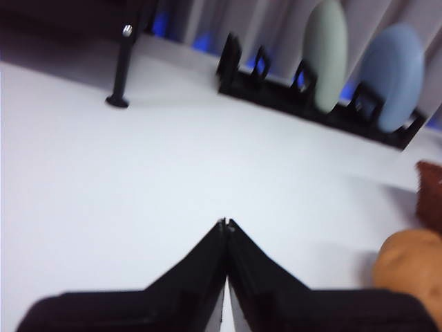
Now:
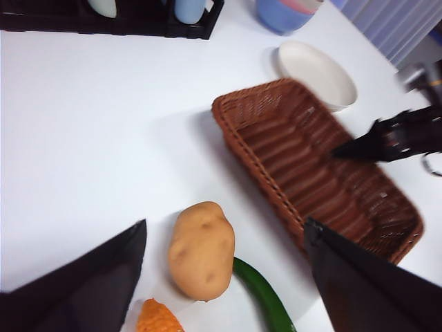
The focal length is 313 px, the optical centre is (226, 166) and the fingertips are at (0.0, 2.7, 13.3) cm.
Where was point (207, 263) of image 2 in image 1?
[432, 274]
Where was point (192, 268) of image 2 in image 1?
[411, 273]
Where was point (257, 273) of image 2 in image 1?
out of view
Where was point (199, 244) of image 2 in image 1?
[421, 254]
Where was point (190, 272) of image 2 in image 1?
[409, 277]
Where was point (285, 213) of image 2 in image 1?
out of view
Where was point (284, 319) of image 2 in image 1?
out of view
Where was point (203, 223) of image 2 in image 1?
[424, 239]
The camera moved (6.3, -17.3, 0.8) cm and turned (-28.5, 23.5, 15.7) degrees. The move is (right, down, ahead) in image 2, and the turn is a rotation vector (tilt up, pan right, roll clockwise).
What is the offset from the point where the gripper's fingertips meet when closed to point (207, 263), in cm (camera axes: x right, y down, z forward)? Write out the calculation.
In image 1: (432, 274)
Lens distortion: small
Without the rotation = (432, 274) rotated by (28.5, -23.5, -15.7) degrees = (277, 75)
Parallax in y = 75 - 263 = -188 px
Pixels from centre = 75 - 166 = -91 px
Depth = (focal length · move down - pixels from centre · move ahead) / parallax = (313 · (-17.3) - (-91) · 0.8) / (-188) = (-5414.9 - (-72.8)) / (-188) = -5342.1 / (-188) = 28.4 cm
Right of the camera = (x - centre x) · depth / focal length = (207 - 226) · 28.4 / 313 = -1.7 cm
Down from the camera = (y - centre y) · depth / focal length = (263 - 166) · 28.4 / 313 = 8.8 cm
From the fingertips = (right, down, depth) - fingertips = (-1.7, 8.8, 28.4) - (0.0, 2.7, 13.3) = (-1.7, 6.1, 15.1) cm
Between the fingers? no
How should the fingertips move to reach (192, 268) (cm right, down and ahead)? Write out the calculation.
In image 1: (411, 273)
Lens distortion: small
Without the rotation = (411, 273) rotated by (28.5, -23.5, -15.7) degrees = (262, 79)
Parallax in y = 79 - 268 = -189 px
Pixels from centre = 79 - 166 = -87 px
Depth = (focal length · move down - pixels from centre · move ahead) / parallax = (313 · (-17.3) - (-87) · 0.8) / (-189) = (-5414.9 - (-69.6)) / (-189) = -5345.3 / (-189) = 28.3 cm
Right of the camera = (x - centre x) · depth / focal length = (192 - 226) · 28.3 / 313 = -3.1 cm
Down from the camera = (y - centre y) · depth / focal length = (268 - 166) · 28.3 / 313 = 9.2 cm
From the fingertips = (right, down, depth) - fingertips = (-3.1, 9.2, 28.3) - (0.0, 2.7, 13.3) = (-3.1, 6.5, 15.0) cm
Between the fingers? no
